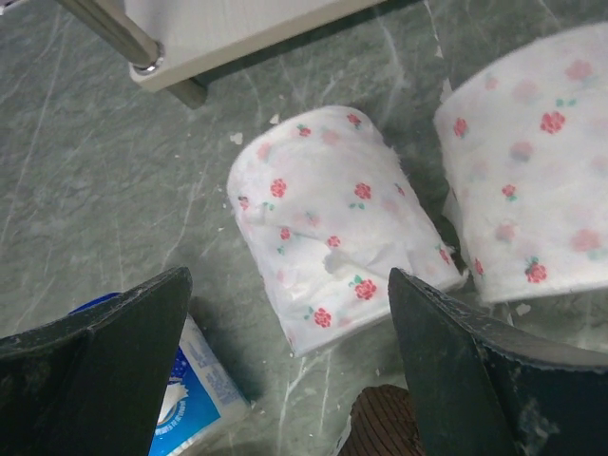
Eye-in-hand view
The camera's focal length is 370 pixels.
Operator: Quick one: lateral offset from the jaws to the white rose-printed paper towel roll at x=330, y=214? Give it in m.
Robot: 0.011 right
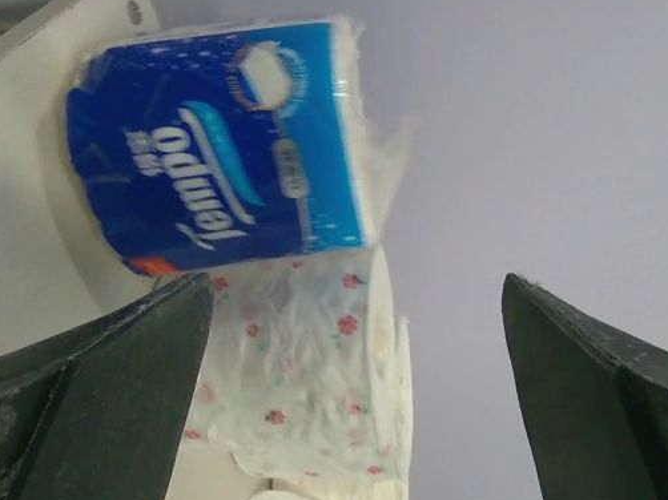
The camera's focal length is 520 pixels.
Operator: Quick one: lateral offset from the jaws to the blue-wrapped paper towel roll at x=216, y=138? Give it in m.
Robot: 0.062 left
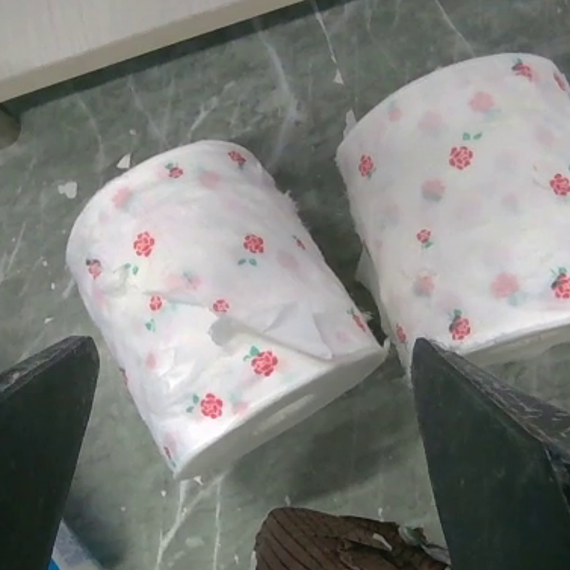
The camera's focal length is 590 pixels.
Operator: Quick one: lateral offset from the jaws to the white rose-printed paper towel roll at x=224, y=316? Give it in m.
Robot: 0.021 left
